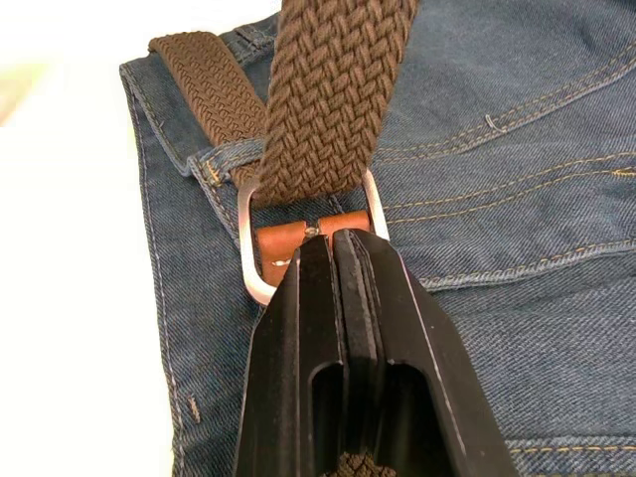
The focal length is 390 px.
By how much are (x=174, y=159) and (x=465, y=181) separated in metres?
0.104

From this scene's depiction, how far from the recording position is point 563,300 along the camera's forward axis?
10.1 centimetres

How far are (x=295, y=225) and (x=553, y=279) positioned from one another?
7.1 cm

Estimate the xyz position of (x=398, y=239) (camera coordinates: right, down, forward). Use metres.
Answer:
(0.023, 0.002, 0.116)

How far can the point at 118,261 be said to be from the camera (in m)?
0.126

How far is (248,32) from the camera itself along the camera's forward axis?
19.3 cm

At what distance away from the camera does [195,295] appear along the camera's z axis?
4.34 inches

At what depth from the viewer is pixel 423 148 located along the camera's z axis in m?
0.146

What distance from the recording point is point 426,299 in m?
0.067

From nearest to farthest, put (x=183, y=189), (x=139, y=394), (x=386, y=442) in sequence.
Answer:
(x=386, y=442) < (x=139, y=394) < (x=183, y=189)

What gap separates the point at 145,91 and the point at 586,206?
0.173 metres

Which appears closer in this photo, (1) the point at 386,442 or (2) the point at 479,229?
(1) the point at 386,442

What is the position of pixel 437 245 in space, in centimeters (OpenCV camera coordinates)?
(3.4, 0.4, 11.3)

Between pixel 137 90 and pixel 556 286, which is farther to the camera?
pixel 137 90

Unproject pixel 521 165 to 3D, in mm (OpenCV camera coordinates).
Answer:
(69, -23, 134)

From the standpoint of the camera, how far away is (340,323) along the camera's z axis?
0.206 feet

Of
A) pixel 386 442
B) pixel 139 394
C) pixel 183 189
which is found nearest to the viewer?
pixel 386 442

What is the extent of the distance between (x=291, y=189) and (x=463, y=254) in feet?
0.168

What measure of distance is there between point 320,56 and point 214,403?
0.080 metres

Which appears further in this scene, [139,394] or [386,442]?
[139,394]

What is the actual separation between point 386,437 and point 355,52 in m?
0.068

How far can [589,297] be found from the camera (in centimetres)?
10.1

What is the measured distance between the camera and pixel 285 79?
0.253 ft
